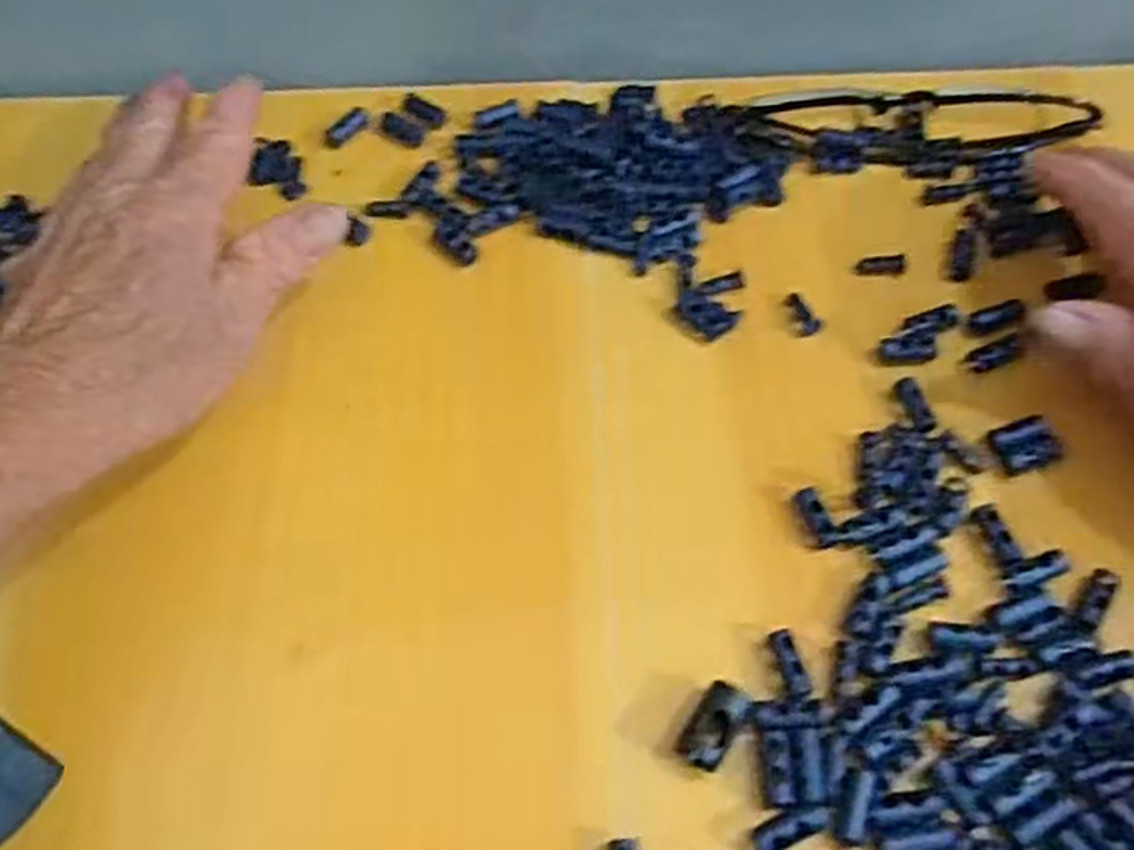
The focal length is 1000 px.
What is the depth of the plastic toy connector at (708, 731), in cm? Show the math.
Opposite edges: (738, 688), (689, 765)
Real size: about 2.4 cm
Size in pixels = sqrt((738 - 689)^2 + (765 - 688)^2) = 91 px
Depth = focal length * real size / size in pixels = 1000 * 2.4 / 91 = 26.4 cm
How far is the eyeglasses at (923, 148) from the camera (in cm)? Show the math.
Opposite edges: (745, 124), (1103, 114)
Real size: about 13.6 cm
Size in pixels = sqrt((1103 - 745)^2 + (124 - 114)^2) = 358 px
Depth = focal length * real size / size in pixels = 1000 * 13.6 / 358 = 38.0 cm
